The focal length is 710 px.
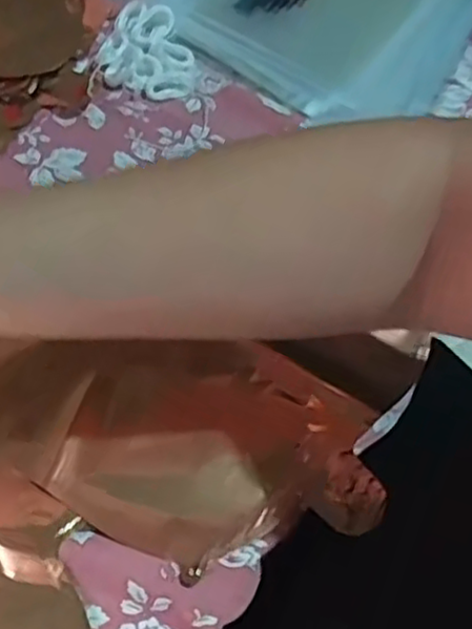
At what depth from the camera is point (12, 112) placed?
55.4 cm

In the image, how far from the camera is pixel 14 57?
23.11 inches

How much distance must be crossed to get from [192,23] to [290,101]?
10.9 centimetres

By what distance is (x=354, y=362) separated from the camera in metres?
0.466

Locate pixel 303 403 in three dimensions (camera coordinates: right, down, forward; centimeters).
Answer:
(4.2, 5.7, 45.4)

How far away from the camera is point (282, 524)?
1.381 feet

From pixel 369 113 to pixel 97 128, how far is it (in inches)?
8.47

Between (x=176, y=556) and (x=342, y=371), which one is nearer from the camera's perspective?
(x=176, y=556)

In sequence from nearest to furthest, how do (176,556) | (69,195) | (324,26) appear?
1. (69,195)
2. (176,556)
3. (324,26)

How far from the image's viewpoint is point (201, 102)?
57.5cm

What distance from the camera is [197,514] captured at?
0.409 metres

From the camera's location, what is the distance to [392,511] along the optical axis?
419mm

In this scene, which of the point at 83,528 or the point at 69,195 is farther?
the point at 83,528

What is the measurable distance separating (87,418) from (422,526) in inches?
9.26

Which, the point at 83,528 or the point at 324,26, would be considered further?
the point at 324,26

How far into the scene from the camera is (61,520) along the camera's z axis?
0.402 metres

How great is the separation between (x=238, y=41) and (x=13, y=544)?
0.423 meters

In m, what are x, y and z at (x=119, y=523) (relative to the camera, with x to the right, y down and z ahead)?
(-0.068, 0.121, 0.404)

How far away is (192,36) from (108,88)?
0.279 feet

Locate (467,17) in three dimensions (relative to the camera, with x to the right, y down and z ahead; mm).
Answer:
(203, -262, 642)

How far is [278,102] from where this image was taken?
57.3 centimetres

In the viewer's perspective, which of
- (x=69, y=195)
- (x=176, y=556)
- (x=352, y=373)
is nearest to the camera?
(x=69, y=195)

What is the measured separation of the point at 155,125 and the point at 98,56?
3.40 inches
